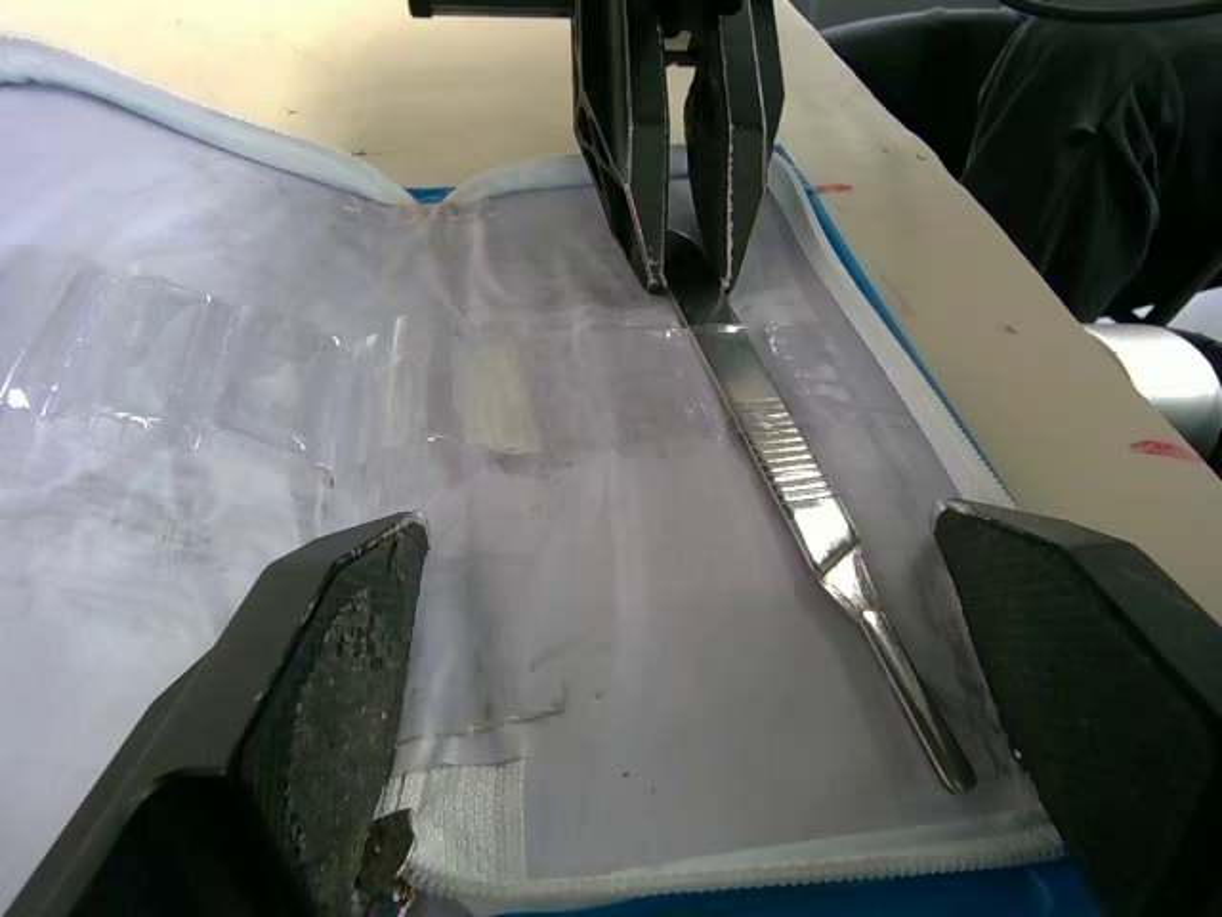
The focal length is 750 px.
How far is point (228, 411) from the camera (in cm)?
11.6
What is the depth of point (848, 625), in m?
0.09
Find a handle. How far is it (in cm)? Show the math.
Location: (940, 744)
Endpoints: (864, 611), (966, 790)
Span in pixels = √((966 − 864)² + (790 − 611)²) = 206 px
Actual span ≈ 2.3 cm
Distance = focal length × actual span ÷ span in pixels = 750 × 2.3 ÷ 206 = 8.4 cm
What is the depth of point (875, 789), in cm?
7.8
